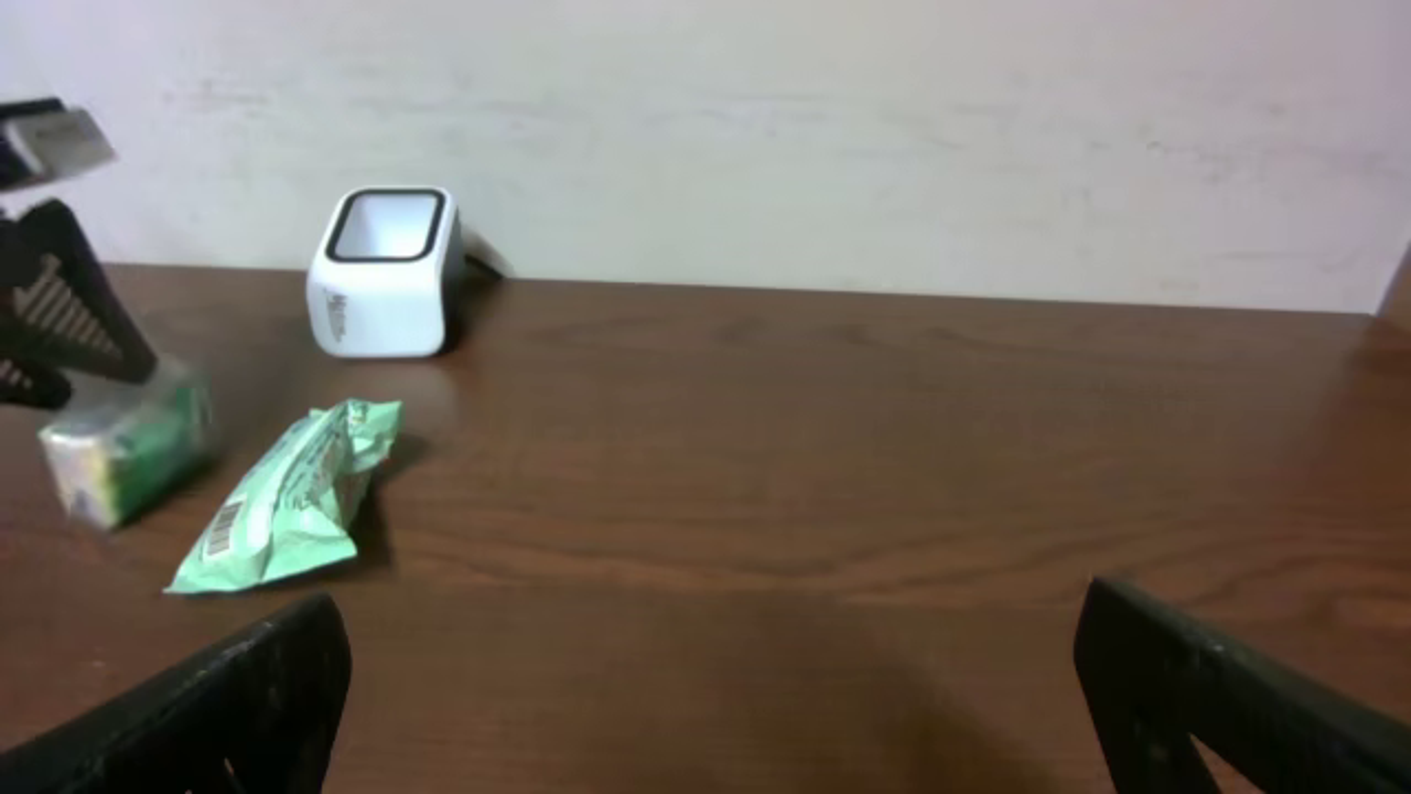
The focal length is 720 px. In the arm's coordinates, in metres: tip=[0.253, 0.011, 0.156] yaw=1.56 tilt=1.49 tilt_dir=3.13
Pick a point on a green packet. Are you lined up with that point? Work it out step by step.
Green packet: at (276, 532)
Spot straight below the gripper: below the picture
Gap right in the picture ≈ -0.177 m
Gap up in the picture ≈ 0.164 m
Picture right, in the arm's axes = (cos(yaw), sin(yaw)) = (cos(1.56), sin(1.56)) = (0.011, 1.000)
Picture up, in the arm's axes = (-sin(yaw), cos(yaw)) = (-1.000, 0.011)
Move = gap right × picture right + gap up × picture up = -0.177 × (0.011, 1.000) + 0.164 × (-1.000, 0.011) = (-0.166, -0.175) m
New position = tip + move = (0.253, 0.011) + (-0.166, -0.175) = (0.087, -0.164) m
Length of the move = √((-0.166)² + (-0.175)²) = 0.241 m
Lined up (within 0.02 m)? 0.241 ≥ 0.02, so no
